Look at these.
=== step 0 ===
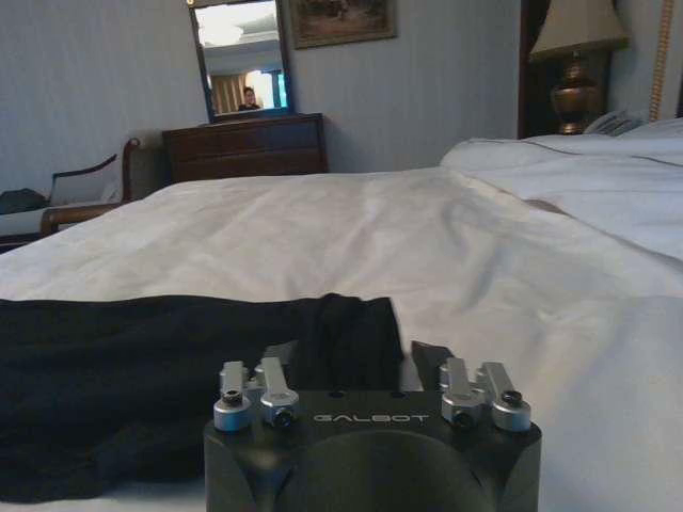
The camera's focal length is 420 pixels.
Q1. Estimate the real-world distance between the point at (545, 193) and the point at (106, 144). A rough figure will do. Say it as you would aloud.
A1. three hundred sixty-nine centimetres

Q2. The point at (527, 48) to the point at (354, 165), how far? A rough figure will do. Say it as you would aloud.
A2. one hundred fifty-six centimetres

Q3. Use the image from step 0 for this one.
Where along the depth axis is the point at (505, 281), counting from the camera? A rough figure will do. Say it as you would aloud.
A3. forty-five centimetres

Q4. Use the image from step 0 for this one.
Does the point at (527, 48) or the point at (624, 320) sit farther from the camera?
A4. the point at (527, 48)

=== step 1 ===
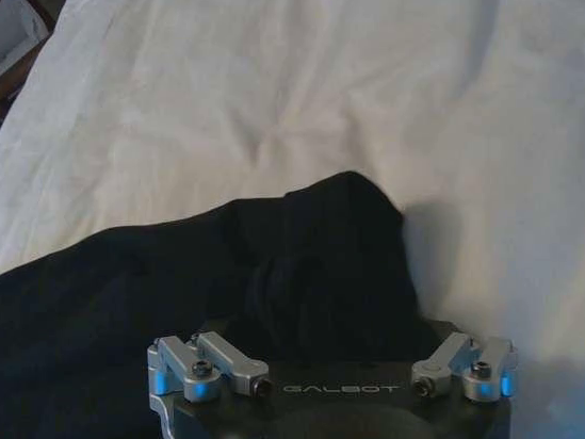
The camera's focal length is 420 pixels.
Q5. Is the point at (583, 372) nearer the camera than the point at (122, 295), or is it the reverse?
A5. the point at (583, 372)

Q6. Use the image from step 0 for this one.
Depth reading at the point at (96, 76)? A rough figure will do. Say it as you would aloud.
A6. three hundred thirty-three centimetres

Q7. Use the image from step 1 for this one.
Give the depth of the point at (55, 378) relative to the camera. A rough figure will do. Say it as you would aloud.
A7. twenty-nine centimetres

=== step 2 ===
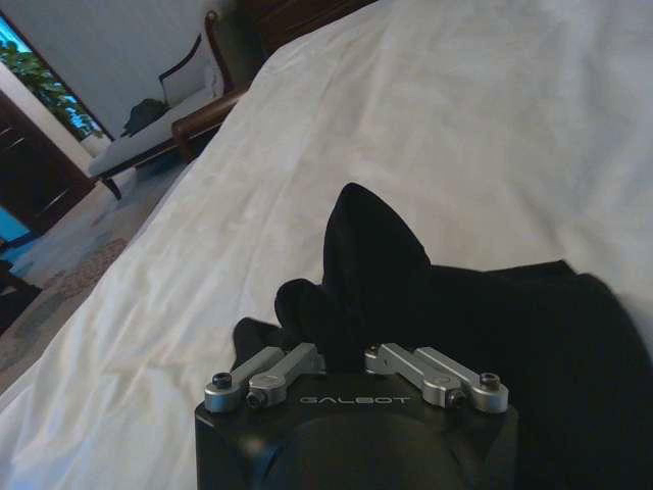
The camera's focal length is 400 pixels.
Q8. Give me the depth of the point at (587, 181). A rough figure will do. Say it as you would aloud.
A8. thirty-two centimetres

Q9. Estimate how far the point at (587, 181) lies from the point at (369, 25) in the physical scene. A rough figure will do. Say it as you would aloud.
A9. eighty-eight centimetres

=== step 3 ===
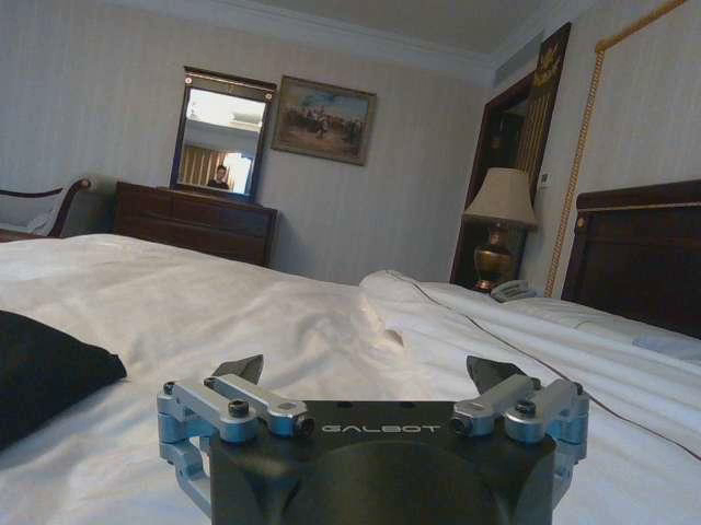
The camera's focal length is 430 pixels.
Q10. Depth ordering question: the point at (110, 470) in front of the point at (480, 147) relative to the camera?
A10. yes

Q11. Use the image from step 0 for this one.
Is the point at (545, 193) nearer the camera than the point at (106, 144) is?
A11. yes

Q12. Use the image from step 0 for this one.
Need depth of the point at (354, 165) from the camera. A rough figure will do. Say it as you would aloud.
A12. three hundred fifty-one centimetres

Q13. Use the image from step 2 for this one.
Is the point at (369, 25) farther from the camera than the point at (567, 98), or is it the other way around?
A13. the point at (369, 25)

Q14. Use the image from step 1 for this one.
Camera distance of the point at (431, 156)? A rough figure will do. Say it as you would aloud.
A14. twenty-five centimetres

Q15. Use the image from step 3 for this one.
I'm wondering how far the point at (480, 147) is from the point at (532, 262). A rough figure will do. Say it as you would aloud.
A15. one hundred fifty-one centimetres

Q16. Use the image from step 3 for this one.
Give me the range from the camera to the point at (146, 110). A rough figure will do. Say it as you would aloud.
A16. three hundred fifty centimetres

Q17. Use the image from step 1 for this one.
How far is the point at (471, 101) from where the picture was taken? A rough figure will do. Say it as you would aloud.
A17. twenty-five centimetres

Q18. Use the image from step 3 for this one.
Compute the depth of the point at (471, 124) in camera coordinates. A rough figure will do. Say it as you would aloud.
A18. three hundred seventy-three centimetres

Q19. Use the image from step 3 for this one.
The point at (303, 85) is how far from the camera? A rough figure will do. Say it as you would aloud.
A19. three hundred fifty-seven centimetres

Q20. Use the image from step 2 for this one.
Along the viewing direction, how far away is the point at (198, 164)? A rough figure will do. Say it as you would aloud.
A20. ninety centimetres

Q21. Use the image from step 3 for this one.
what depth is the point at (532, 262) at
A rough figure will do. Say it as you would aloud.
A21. two hundred forty-eight centimetres

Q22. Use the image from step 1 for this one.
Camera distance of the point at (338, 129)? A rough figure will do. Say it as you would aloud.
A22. thirty-one centimetres

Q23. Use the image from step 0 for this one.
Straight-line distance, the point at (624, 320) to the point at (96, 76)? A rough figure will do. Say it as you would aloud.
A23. three hundred ninety-nine centimetres

